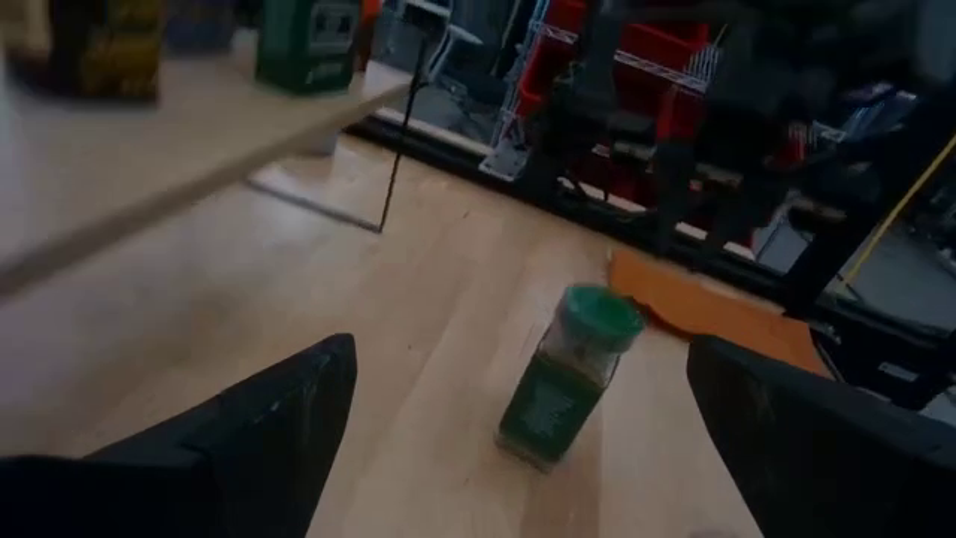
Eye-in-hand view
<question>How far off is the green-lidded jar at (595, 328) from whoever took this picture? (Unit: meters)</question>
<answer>The range from the camera to the green-lidded jar at (595, 328) is 0.241 meters.</answer>
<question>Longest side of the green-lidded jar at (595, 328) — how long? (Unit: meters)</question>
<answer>Physically, the green-lidded jar at (595, 328) is about 0.114 meters in length.</answer>
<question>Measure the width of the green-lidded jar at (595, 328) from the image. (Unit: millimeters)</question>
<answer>The green-lidded jar at (595, 328) is roughly 42 millimeters across.</answer>
